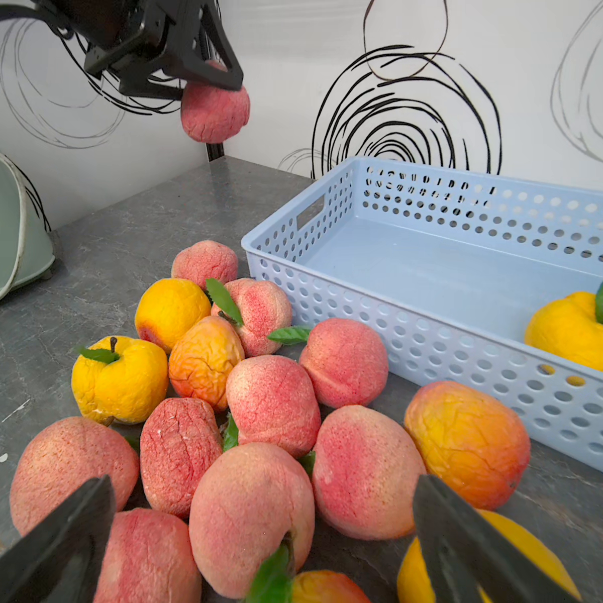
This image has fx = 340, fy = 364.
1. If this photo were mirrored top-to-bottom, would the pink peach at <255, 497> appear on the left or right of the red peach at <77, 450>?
right
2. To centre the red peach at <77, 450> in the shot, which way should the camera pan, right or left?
left
